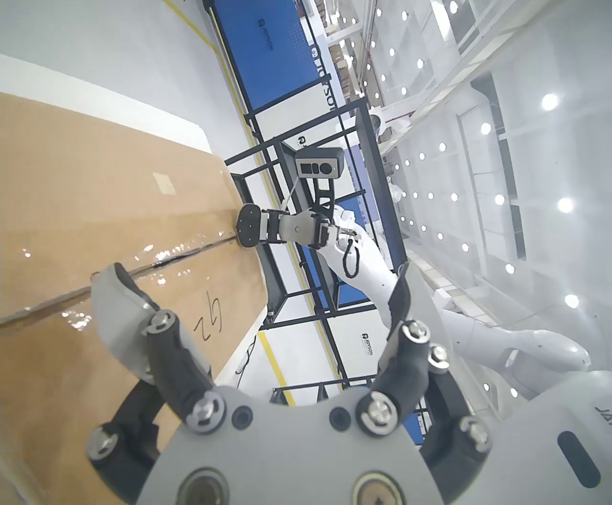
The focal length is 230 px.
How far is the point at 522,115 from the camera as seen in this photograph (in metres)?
3.004

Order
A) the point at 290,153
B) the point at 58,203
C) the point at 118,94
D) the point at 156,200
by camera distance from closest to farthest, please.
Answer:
the point at 58,203 → the point at 156,200 → the point at 118,94 → the point at 290,153

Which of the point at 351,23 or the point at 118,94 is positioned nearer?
the point at 118,94

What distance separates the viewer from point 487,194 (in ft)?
12.374

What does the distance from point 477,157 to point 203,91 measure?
4.466 metres

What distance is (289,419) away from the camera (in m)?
0.056

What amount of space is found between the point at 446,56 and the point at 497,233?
3002mm

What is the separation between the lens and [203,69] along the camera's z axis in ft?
6.898

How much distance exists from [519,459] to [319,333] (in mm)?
3033

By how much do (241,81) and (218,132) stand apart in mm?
1202

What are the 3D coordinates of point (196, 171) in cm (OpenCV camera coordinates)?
(-11.2, -10.0, 26.5)

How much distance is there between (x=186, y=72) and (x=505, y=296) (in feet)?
18.745

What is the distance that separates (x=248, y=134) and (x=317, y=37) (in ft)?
4.430

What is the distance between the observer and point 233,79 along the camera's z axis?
279.4 centimetres

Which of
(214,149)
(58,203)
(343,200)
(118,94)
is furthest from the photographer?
(343,200)

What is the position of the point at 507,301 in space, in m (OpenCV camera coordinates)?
(3.854, 0.804, 3.889)

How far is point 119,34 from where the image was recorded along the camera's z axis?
3.893 ft

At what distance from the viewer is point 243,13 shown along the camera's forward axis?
2509mm

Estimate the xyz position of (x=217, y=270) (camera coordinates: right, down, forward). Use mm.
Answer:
(-83, 16, 255)

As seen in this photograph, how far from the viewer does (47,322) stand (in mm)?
106

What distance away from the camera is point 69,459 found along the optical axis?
9.5cm

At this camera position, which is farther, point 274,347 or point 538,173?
point 538,173

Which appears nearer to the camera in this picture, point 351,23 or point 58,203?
point 58,203
